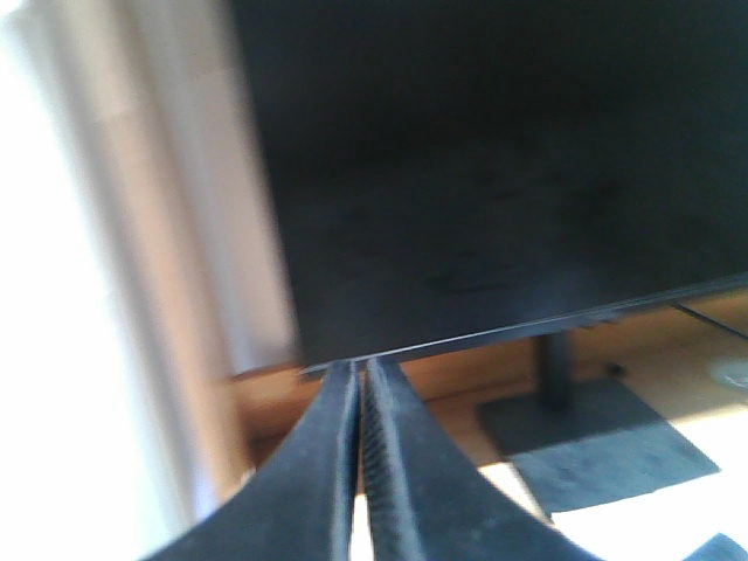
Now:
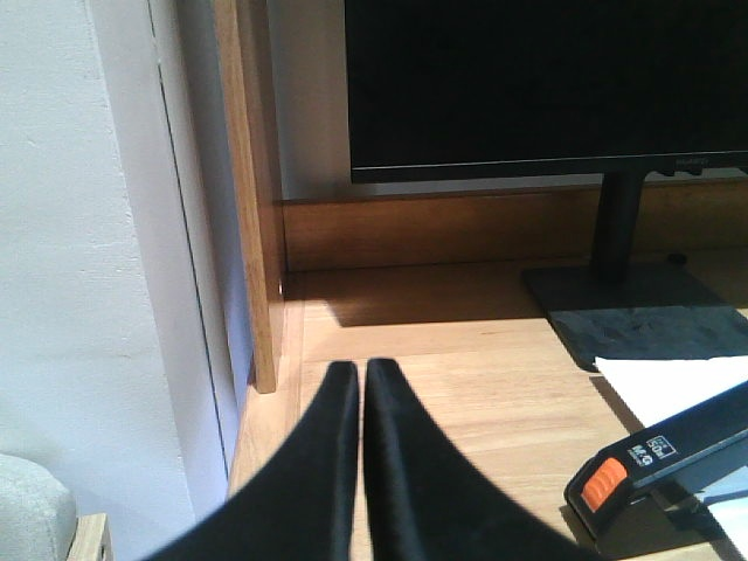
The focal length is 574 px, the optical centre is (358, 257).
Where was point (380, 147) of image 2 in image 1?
[322, 347]
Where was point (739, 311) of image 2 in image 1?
[677, 428]
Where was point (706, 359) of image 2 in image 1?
[654, 493]
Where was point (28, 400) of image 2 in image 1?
out of view
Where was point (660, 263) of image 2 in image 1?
[601, 380]
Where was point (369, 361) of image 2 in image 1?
moved
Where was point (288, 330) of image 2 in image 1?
hidden
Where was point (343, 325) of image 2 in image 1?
hidden
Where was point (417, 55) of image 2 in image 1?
[343, 265]
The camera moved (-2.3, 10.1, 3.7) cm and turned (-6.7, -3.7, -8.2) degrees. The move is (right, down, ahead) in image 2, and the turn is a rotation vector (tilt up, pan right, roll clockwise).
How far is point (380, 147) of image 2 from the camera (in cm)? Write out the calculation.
Match in image 1: (322, 347)
Lens distortion: small
Without the rotation = (322, 347) rotated by (6.7, 3.7, 8.2) degrees = (352, 276)
Parallax in y = 276 - 147 = 129 px
Pixels from centre = 276 - 257 = 19 px
Depth = (focal length * move down - pixels from centre * move ahead) / parallax = (574 * 10.1 - 19 * 3.7) / 129 = (5797.4 - 70.3) / 129 = 5727.1 / 129 = 44.4 cm
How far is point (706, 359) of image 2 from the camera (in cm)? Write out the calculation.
Match in image 1: (654, 493)
Lens distortion: small
Without the rotation = (654, 493) rotated by (6.7, 3.7, 8.2) degrees = (656, 466)
Parallax in y = 466 - 359 = 107 px
Pixels from centre = 466 - 257 = 209 px
Depth = (focal length * move down - pixels from centre * move ahead) / parallax = (574 * 10.1 - 209 * 3.7) / 107 = (5797.4 - 773.3) / 107 = 5024.1 / 107 = 47.0 cm
